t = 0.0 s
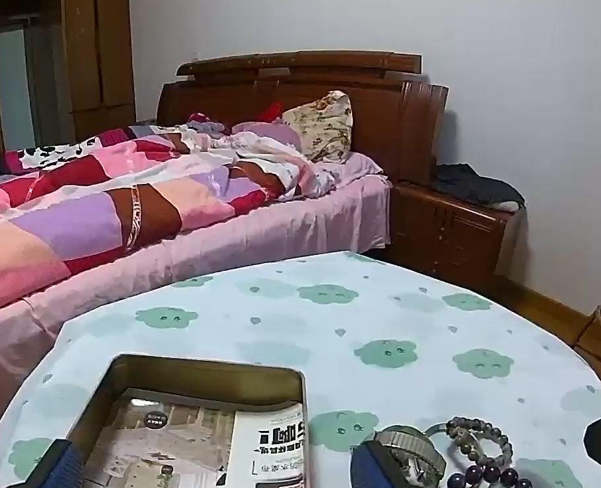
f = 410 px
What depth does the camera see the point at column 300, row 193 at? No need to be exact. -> 148 cm
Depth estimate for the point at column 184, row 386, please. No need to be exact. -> 30 cm
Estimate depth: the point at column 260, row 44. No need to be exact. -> 245 cm
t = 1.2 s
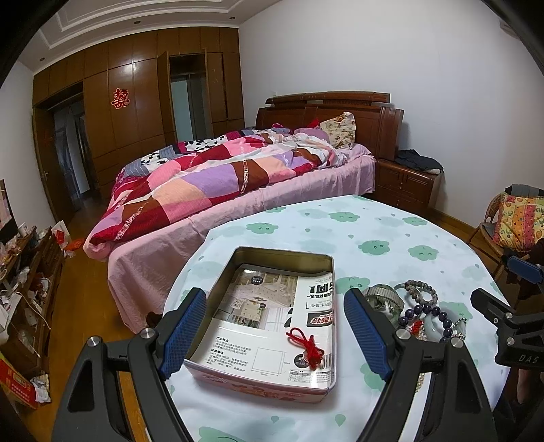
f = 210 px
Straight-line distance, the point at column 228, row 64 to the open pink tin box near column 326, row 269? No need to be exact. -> 384 cm
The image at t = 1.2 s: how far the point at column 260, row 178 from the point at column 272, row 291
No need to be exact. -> 85 cm
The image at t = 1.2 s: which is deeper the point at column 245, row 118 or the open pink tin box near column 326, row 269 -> the point at column 245, row 118
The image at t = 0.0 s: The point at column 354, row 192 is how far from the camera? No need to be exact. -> 165 cm
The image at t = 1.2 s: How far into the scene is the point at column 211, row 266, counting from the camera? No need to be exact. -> 35 cm
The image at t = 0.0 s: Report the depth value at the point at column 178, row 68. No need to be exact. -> 278 cm
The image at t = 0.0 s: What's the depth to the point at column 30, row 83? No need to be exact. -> 314 cm
